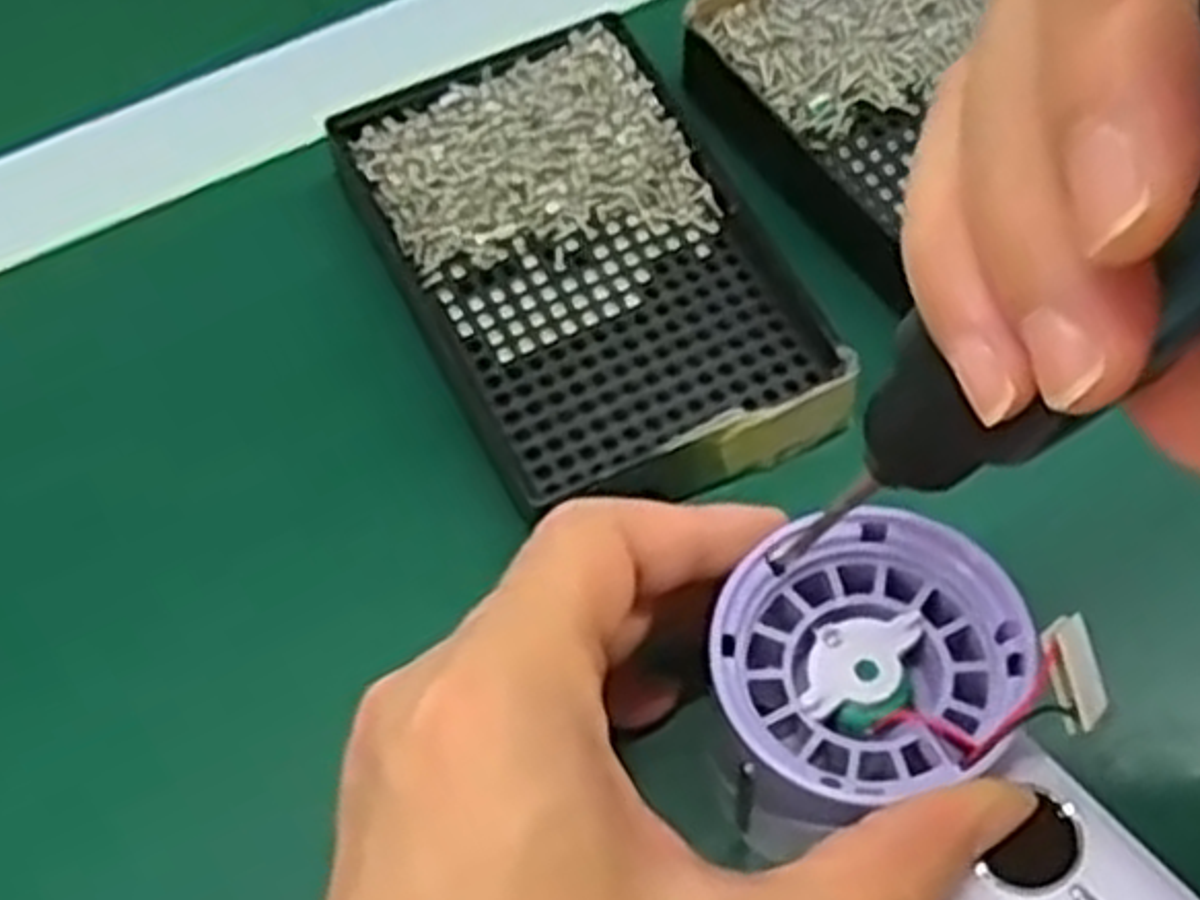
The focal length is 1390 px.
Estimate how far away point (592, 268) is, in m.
0.353
